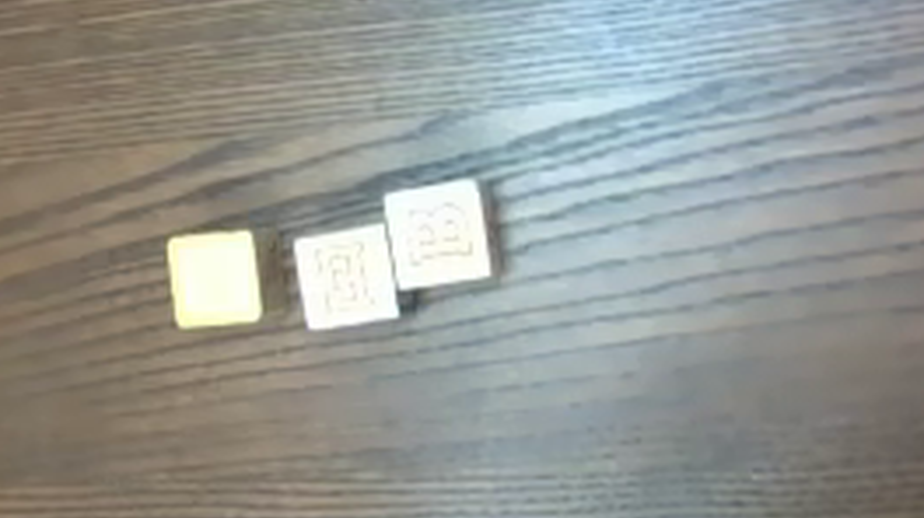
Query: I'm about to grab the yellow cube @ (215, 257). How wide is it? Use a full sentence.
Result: The real width of the yellow cube @ (215, 257) is roughly 2.9 cm.
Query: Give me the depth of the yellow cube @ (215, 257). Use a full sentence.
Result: Along the camera's viewing axis, the yellow cube @ (215, 257) is 37.4 cm out.
